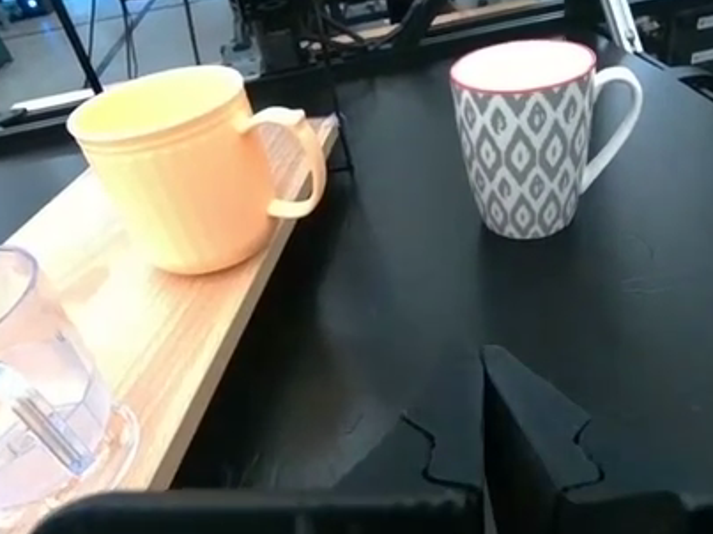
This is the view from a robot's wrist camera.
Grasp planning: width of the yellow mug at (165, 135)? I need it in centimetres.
9.7

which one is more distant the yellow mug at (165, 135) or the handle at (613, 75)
handle

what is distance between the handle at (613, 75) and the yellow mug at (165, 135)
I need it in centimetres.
24.2

